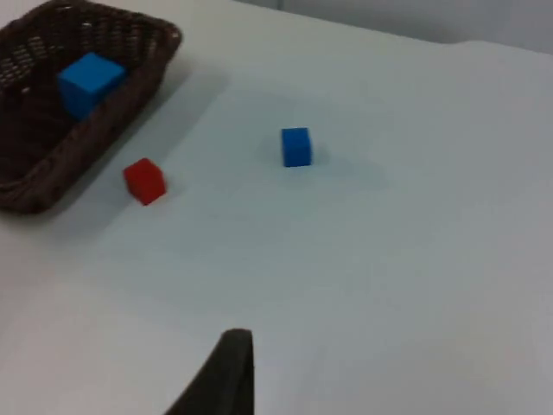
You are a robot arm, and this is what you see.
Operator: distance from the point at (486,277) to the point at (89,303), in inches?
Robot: 13.4
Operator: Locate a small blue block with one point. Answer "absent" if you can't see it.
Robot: (295,147)
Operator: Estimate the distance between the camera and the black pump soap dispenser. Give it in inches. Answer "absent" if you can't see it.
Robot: absent
